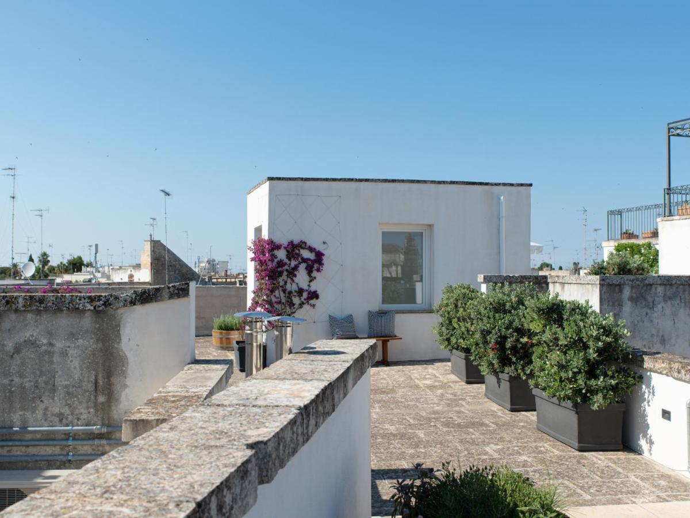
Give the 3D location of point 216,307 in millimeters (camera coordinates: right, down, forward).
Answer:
(-3252, 1229, 14914)

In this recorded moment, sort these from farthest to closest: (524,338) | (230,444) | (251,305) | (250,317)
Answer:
(251,305) > (524,338) > (250,317) > (230,444)

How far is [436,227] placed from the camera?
1167 centimetres

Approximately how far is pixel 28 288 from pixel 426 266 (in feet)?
24.6

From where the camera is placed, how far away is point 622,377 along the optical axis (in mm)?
5340

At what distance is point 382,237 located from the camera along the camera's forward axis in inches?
463

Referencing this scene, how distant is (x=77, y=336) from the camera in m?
3.82

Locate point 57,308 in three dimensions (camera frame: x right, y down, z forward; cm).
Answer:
(-186, 32, 381)

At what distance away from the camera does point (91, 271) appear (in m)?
60.6

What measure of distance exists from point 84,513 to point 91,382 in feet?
9.85

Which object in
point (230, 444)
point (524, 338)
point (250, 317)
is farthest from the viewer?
point (524, 338)

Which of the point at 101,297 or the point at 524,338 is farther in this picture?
the point at 524,338

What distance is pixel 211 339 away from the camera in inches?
550

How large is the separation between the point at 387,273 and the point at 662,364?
22.7 ft

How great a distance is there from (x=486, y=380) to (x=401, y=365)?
10.0ft

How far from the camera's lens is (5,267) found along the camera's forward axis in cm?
5638

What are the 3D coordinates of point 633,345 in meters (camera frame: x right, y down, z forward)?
(3.41, 1.02, 6.97)

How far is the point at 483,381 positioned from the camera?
8984 mm

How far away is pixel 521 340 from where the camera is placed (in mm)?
6676

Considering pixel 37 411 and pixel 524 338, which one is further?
pixel 524 338

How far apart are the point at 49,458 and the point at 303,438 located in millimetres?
2529

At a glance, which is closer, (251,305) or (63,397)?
(63,397)

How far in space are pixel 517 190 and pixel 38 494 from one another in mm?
11692
